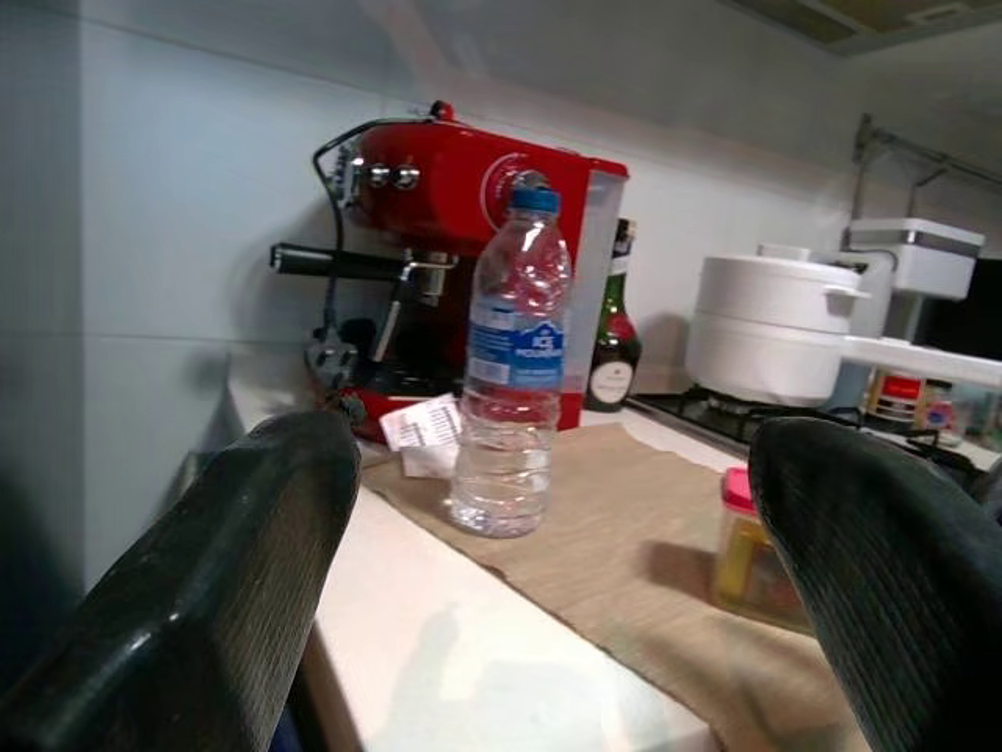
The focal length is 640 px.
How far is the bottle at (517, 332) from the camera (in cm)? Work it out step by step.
Physical size ≈ 21.5 cm
Edge pixels: (496, 535), (532, 190)
Size in pixels = sqrt((532 - 496)^2 + (535 - 190)^2) = 347 px
Distance from the camera = focal length * physical size / size in pixels = 640 * 21.5 / 347 = 39.7 cm
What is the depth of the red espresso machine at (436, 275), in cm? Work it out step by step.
Physical size ≈ 24.1 cm
Edge pixels: (411, 403), (466, 125)
Size in pixels = sqrt((466 - 411)^2 + (403 - 125)^2) = 283 px
Distance from the camera = focal length * physical size / size in pixels = 640 * 24.1 / 283 = 54.5 cm
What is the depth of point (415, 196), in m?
0.525
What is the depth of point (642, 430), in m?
0.763
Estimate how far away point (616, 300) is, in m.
0.811
